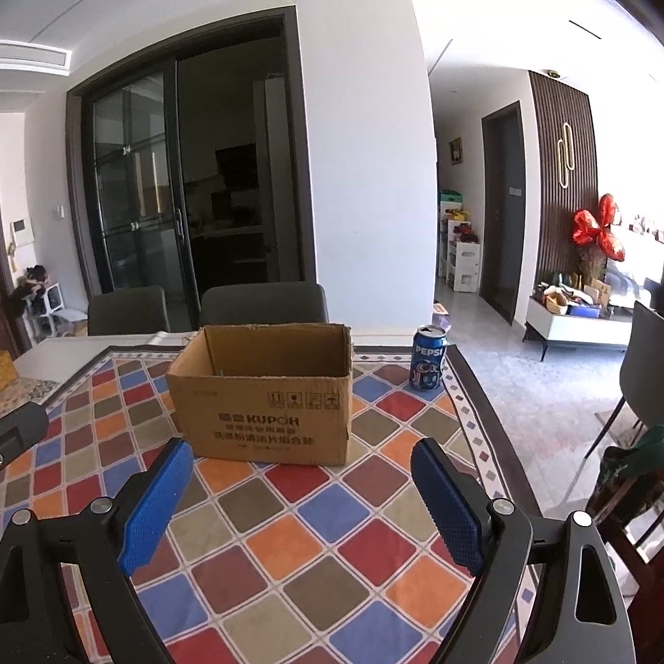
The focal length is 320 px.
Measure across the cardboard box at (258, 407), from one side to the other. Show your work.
Real span ≈ 20.3 cm
Opposite edges: (257, 460), (260, 326)
Span in the image = √((260 - 257)² + (460 - 326)²) = 134 px
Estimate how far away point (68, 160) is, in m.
1.335
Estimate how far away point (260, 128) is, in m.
1.415
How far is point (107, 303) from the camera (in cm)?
100.3
